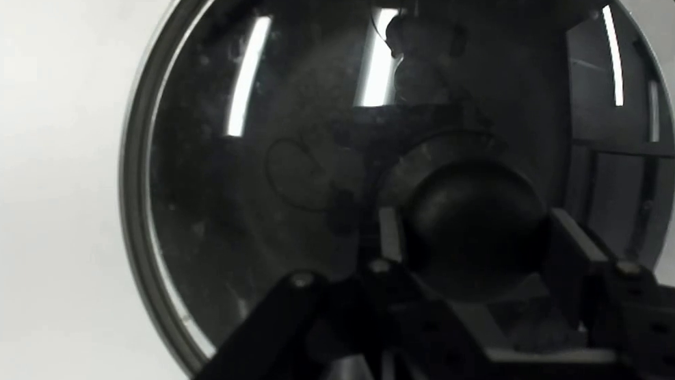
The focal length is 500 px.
Operator: Estimate depth: the spot at (x=368, y=116). No need to be exact. Tell me briefly.
Robot: The depth at the spot at (x=368, y=116) is 0.21m.
Operator: Estimate depth: the spot at (x=208, y=74). No need to be exact. Tell me briefly.
Robot: The depth at the spot at (x=208, y=74) is 0.21m.
Operator: Estimate depth: the spot at (x=223, y=241). No need to be exact. Tell me briefly.
Robot: The depth at the spot at (x=223, y=241) is 0.22m.
Operator: Estimate depth: the spot at (x=106, y=11). No need to be exact. Tell me briefly.
Robot: The depth at the spot at (x=106, y=11) is 0.36m.
Operator: Estimate depth: the spot at (x=344, y=1). No need to be exact. Tell me briefly.
Robot: The depth at the spot at (x=344, y=1) is 0.20m.
Operator: Estimate depth: the spot at (x=645, y=254). No need to be exact. Tell me briefly.
Robot: The depth at the spot at (x=645, y=254) is 0.21m.
